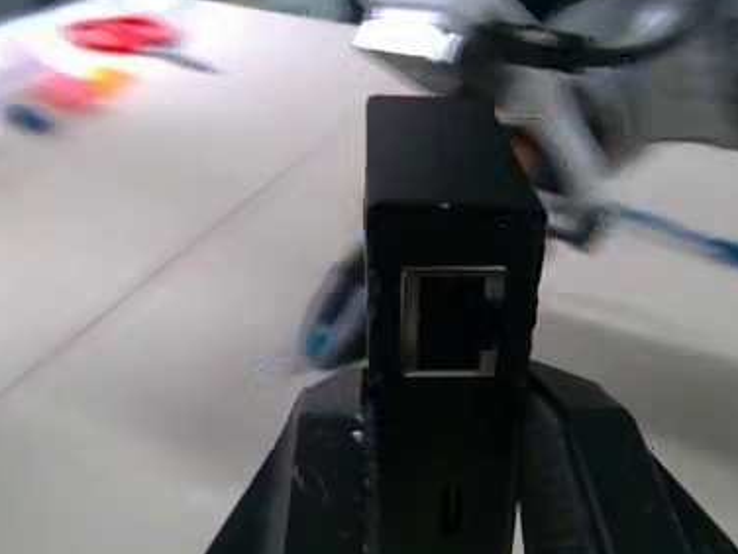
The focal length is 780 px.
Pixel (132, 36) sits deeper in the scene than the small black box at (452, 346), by 22 inches.
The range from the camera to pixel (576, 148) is 10 inches.
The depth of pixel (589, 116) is 10 inches.
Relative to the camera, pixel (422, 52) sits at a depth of 9 inches.
